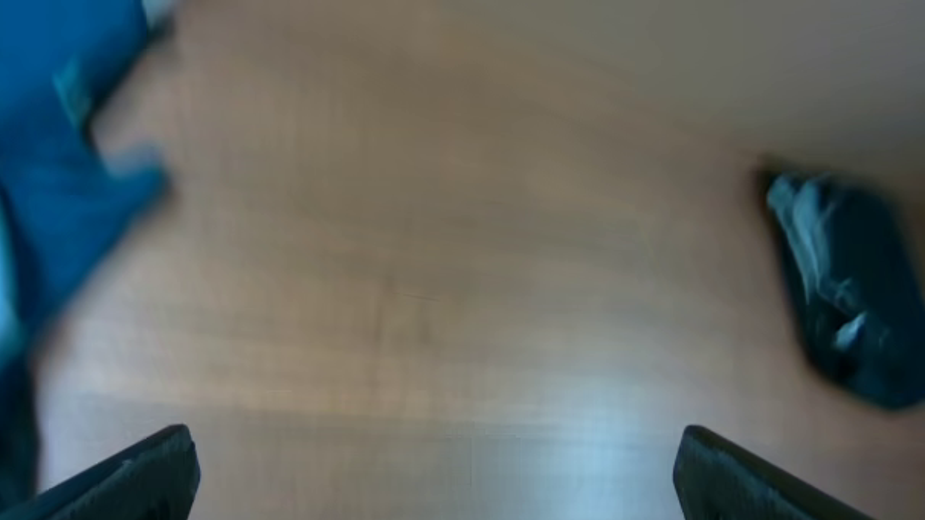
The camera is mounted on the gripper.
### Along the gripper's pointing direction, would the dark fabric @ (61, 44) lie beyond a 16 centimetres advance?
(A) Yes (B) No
(A) Yes

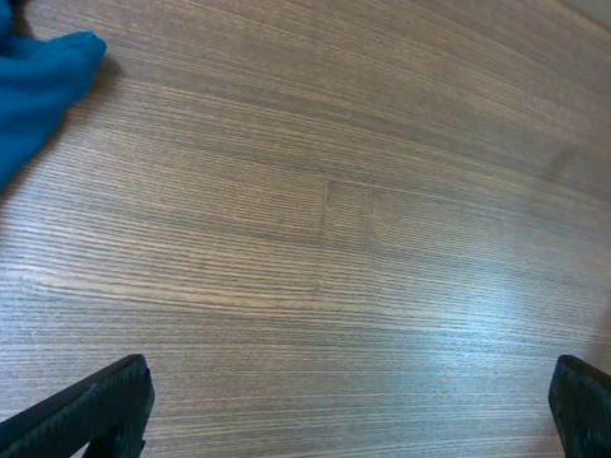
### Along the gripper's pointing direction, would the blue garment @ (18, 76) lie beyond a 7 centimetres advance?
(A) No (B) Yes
(B) Yes

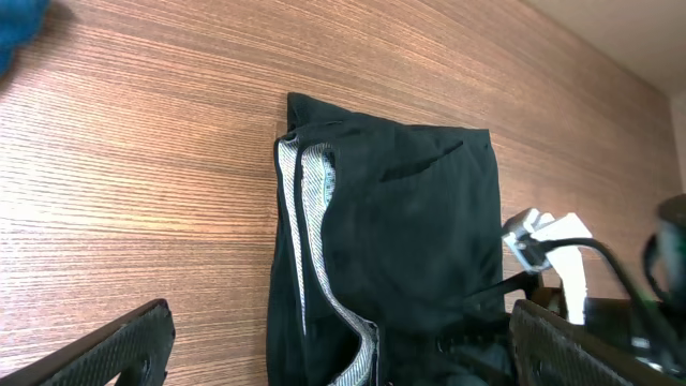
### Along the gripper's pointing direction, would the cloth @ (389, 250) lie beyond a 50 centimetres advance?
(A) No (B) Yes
(A) No

